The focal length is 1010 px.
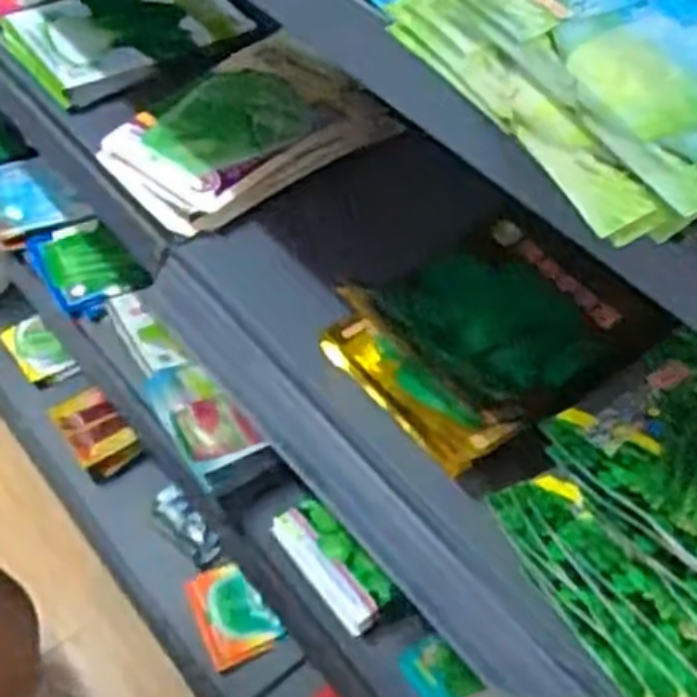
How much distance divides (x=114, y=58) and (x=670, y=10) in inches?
24.37

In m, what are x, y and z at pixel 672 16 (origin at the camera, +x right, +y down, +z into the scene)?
(0.104, -0.106, 0.305)

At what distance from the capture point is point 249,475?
98.9cm

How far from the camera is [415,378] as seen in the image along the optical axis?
618mm

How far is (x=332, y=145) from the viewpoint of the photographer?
0.766m

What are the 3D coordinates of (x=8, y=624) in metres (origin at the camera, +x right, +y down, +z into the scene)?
(-0.346, 0.276, 1.141)

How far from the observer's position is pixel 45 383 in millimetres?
1583

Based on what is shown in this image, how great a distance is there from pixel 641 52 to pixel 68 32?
0.707 m

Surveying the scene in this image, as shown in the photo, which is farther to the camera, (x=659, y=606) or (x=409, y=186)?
(x=409, y=186)

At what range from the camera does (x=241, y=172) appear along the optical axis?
73.6 centimetres

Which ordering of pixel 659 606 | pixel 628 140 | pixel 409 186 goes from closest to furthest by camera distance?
pixel 628 140 < pixel 659 606 < pixel 409 186

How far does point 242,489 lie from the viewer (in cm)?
99.8

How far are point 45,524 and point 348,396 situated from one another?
1.125 metres

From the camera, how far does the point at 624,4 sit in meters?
0.305

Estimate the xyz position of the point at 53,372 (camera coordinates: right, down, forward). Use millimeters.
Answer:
(-441, 29, 1598)

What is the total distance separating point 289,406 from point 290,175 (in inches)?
7.63

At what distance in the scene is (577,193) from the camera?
265mm

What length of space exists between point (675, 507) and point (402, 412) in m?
0.203

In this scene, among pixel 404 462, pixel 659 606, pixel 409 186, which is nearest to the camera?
pixel 659 606

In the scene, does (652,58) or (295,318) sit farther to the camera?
(295,318)

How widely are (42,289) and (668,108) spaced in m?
1.018

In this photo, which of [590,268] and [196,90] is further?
[196,90]

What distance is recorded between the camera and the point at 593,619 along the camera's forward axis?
0.483 meters
